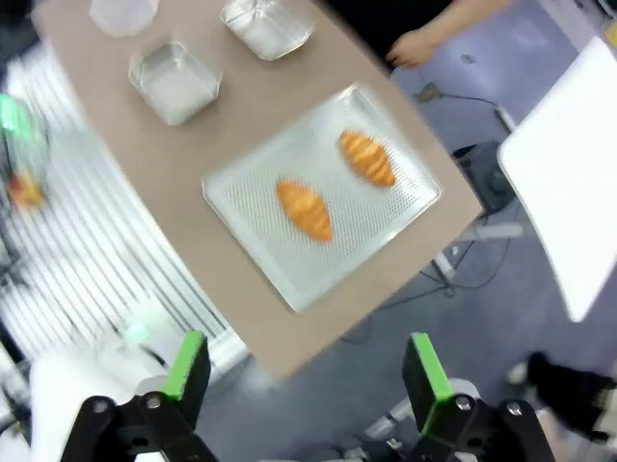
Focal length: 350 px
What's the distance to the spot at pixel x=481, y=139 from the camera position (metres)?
1.815 metres.
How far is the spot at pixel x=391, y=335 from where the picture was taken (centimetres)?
164.7 centimetres.
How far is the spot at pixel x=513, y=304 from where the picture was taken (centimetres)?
182.3 centimetres.
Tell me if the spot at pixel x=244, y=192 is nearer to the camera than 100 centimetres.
Yes.
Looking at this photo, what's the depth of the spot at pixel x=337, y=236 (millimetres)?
677 millimetres.
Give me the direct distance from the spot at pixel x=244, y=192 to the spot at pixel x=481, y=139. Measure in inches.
66.9 inches.
